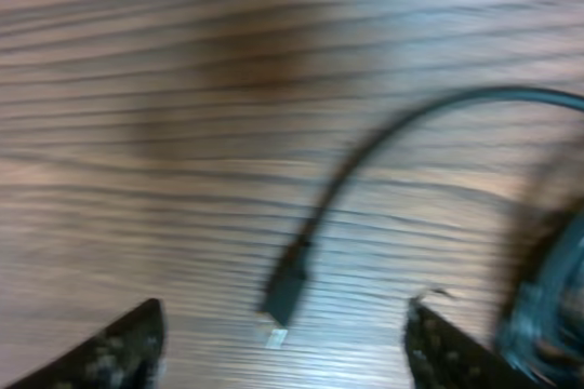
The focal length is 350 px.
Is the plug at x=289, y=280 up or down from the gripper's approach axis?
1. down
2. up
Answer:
1. down
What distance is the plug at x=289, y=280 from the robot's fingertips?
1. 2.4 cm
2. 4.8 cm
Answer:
2. 4.8 cm
